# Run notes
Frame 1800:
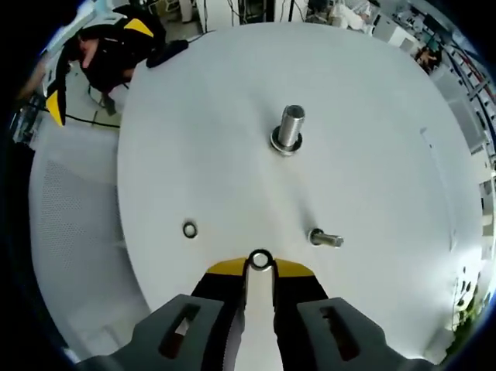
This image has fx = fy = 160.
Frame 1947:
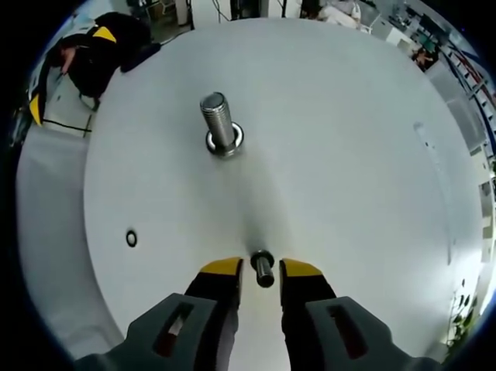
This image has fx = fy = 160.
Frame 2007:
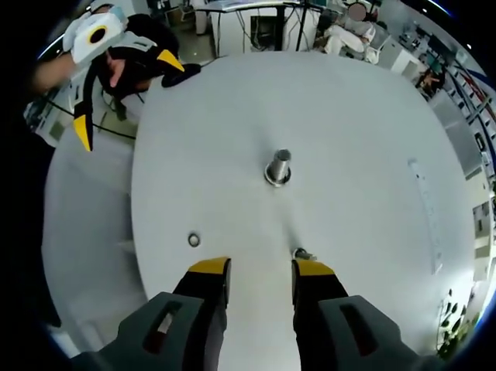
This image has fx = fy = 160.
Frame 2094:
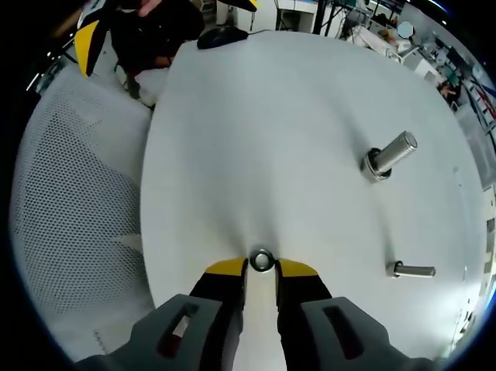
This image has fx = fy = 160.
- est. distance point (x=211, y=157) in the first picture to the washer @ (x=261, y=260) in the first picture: 125 mm
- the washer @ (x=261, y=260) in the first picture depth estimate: 117 mm
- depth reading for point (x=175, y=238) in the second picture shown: 136 mm
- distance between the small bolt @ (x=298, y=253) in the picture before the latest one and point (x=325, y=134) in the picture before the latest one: 203 mm
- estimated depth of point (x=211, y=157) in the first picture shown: 184 mm
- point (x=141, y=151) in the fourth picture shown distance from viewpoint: 160 mm
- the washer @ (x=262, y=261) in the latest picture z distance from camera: 118 mm
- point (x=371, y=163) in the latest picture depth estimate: 127 mm
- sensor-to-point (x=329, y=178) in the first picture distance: 174 mm
